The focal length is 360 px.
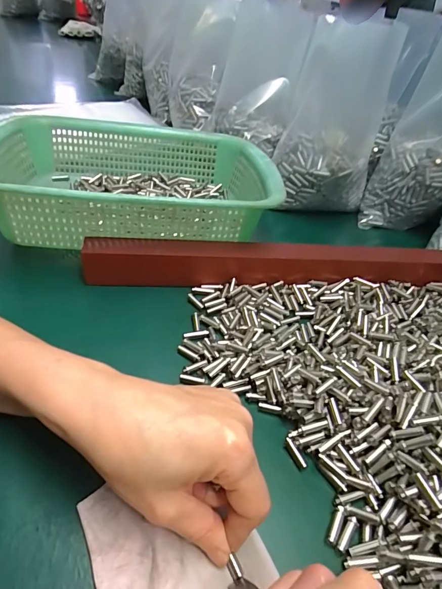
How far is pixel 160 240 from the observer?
0.345 metres

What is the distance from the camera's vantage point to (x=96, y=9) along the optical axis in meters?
1.233

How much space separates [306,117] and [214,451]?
444mm

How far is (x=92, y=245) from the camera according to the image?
32.9 cm

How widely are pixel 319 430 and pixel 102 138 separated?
422mm

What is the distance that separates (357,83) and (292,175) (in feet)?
0.423

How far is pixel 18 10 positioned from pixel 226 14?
1.159 meters

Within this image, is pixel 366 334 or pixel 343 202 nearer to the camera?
pixel 366 334

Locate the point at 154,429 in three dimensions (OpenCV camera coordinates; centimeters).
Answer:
(-3.0, 6.2, 16.5)

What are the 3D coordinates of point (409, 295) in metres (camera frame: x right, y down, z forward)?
(0.196, 0.001, 0.375)

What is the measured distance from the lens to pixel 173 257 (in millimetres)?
332

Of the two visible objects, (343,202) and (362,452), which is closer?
(362,452)

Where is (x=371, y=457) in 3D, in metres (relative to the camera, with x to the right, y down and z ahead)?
(0.097, 0.105, 0.232)

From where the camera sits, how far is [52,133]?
1.455 ft

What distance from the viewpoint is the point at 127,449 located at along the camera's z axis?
16.3 cm

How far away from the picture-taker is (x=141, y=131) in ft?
1.547

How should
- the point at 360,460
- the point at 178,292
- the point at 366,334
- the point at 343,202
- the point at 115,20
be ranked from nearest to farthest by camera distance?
the point at 360,460, the point at 366,334, the point at 178,292, the point at 343,202, the point at 115,20

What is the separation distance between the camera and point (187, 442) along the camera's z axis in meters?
0.164

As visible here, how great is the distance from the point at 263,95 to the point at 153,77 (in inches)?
11.37

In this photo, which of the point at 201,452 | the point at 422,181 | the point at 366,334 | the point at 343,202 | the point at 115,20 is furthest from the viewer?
the point at 115,20

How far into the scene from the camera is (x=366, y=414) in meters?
0.242

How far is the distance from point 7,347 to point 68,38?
1378mm

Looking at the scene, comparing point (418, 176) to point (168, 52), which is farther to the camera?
point (168, 52)
